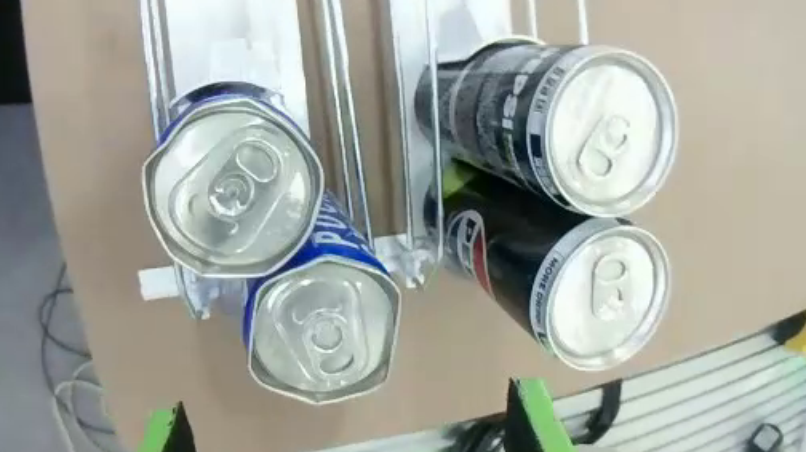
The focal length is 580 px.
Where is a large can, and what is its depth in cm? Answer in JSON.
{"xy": [232, 178], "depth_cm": 16.1}
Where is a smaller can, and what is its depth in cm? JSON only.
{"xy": [584, 281], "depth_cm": 18.2}
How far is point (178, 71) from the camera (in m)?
0.279
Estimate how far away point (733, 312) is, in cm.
38.6
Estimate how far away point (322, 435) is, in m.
0.359
